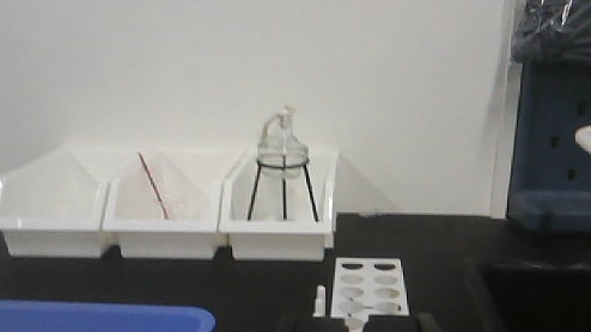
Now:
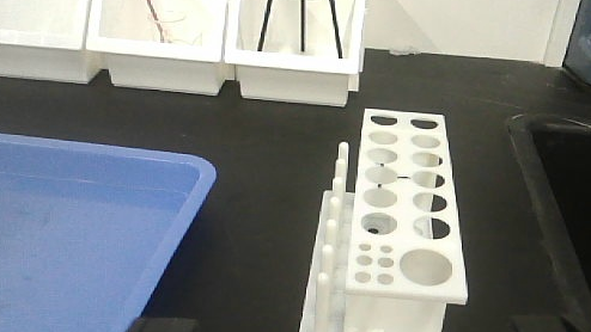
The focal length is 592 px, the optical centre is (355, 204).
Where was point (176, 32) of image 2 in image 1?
[178, 211]
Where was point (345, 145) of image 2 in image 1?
[322, 287]
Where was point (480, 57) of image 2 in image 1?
[436, 215]
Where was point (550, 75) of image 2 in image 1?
[496, 225]
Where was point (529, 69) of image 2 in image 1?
[478, 222]
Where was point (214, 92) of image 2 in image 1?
[210, 257]
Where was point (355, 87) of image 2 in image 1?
[331, 244]
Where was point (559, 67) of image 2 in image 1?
[503, 218]
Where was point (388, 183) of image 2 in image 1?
[356, 312]
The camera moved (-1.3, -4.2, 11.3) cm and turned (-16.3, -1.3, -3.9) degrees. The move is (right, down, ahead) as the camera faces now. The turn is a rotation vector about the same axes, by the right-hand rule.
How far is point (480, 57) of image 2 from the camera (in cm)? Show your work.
Same point in image 1: (436, 215)
Lens distortion: small
Corrected for the turn = (436, 215) rotated by (16.3, 1.3, 3.9) degrees = (458, 49)
Shift in x = 458 − 480 = -22 px
Pixels from centre = 458 − 355 = 103 px
Depth = (focal length × move right − pixels from centre × move ahead) / shift = (592 × (-1.3) − 103 × 11.3) / (-22) = (-769.6 − 1163.9) / (-22) = -1933.5 / (-22) = 87.9 cm
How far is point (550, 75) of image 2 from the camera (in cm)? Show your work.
Same point in image 1: (496, 225)
Lens distortion: small
Corrected for the turn = (496, 225) rotated by (16.3, 1.3, 3.9) degrees = (519, 64)
Shift in x = 519 − 550 = -31 px
Pixels from centre = 519 − 355 = 164 px
Depth = (focal length × move right − pixels from centre × move ahead) / shift = (592 × (-1.3) − 164 × 11.3) / (-31) = (-769.6 − 1853.2) / (-31) = -2622.8 / (-31) = 84.6 cm
